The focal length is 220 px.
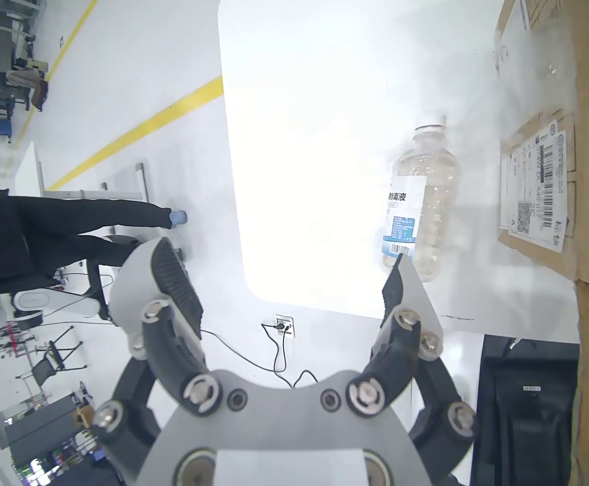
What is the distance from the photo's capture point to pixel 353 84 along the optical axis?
292 millimetres

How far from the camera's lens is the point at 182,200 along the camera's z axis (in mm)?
1450

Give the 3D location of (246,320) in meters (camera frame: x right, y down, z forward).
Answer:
(-0.241, 0.453, 1.330)

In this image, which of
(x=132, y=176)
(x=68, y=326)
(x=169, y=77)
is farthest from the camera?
(x=68, y=326)

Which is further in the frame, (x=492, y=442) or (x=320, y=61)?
(x=492, y=442)

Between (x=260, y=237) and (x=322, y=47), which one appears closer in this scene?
(x=322, y=47)

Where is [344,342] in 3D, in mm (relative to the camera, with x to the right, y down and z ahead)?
(279, 461, 1033)

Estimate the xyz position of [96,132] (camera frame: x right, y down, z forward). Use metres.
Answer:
(-1.706, -1.020, 1.865)

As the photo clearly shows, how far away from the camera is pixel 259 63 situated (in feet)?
1.171

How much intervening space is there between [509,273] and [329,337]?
0.929 meters

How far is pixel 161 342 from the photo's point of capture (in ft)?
0.246

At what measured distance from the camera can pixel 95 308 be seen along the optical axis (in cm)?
154.3

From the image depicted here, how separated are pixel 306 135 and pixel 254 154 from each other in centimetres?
10.6

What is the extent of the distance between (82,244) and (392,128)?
1495 mm

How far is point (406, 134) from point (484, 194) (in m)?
0.116

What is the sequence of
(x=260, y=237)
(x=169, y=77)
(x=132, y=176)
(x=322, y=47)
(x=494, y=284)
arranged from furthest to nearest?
(x=132, y=176)
(x=169, y=77)
(x=260, y=237)
(x=322, y=47)
(x=494, y=284)

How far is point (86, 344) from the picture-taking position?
3.047m

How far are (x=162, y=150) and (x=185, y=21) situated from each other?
76.7 centimetres

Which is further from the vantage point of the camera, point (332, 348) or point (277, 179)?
point (332, 348)

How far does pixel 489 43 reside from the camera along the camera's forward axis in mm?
212

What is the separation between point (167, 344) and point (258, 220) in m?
0.352

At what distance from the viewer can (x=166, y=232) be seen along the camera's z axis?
1596 mm

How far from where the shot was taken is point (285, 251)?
39.8 cm
